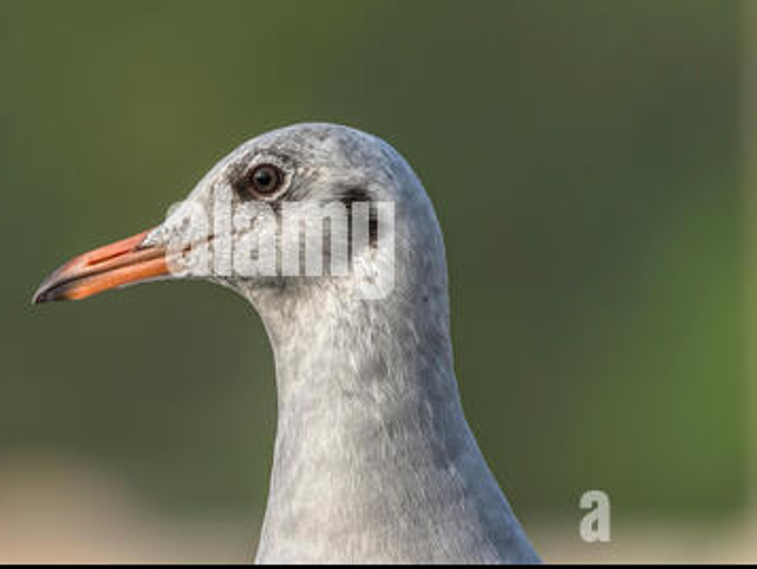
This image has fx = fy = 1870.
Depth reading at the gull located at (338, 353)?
The depth is 399 mm.
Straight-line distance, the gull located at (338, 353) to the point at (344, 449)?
Roughly 21 mm.
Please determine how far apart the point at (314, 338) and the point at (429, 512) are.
Estimated: 46 mm.
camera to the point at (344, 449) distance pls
Approximately 392 mm.
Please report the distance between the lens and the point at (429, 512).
About 385 mm.
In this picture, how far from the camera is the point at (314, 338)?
Roughly 403 mm.
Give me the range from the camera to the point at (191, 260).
Around 417 mm.
